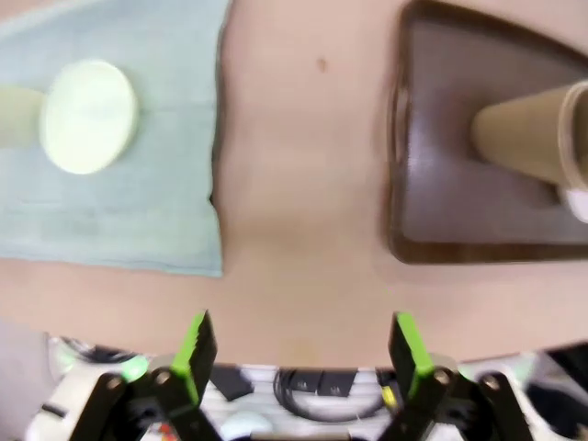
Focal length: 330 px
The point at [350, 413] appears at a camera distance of 23.6 inches.
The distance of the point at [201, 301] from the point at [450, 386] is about 13.0 inches.
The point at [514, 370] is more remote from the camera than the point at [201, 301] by 7.6 inches.
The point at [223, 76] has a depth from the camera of 12.3 inches.
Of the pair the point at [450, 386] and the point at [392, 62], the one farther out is the point at [392, 62].
